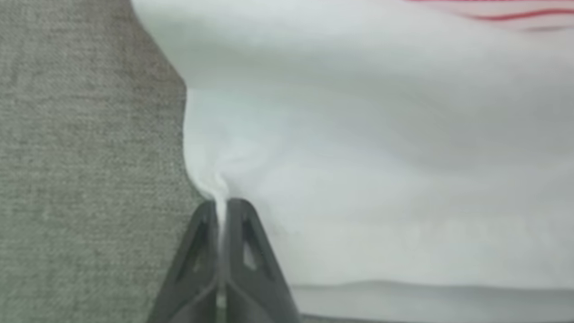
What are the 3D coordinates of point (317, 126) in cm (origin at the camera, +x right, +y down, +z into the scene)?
(0.7, -0.8, 10.7)

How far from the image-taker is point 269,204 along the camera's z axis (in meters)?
0.10

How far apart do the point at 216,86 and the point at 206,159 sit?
1.7 centimetres

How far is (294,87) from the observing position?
103 millimetres

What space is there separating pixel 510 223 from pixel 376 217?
0.03m

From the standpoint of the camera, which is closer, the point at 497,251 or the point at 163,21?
the point at 163,21

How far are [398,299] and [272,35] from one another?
2.56 inches

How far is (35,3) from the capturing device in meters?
0.12

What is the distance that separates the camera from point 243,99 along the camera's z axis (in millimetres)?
105

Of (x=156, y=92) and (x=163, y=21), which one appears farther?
(x=156, y=92)

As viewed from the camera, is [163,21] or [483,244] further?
[483,244]

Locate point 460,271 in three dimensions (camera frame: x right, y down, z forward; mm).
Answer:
(40, 26, 107)

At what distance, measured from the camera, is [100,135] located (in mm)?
103

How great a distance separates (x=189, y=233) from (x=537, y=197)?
0.08 m

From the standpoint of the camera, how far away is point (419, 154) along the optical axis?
0.361 feet

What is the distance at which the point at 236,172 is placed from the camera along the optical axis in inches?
4.13

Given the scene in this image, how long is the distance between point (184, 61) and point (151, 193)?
31mm

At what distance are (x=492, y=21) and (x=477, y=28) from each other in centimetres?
1.6

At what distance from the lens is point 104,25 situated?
0.382ft

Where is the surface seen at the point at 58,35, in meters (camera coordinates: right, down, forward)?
(-0.060, -0.034, 0.112)

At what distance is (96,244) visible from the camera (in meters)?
0.09
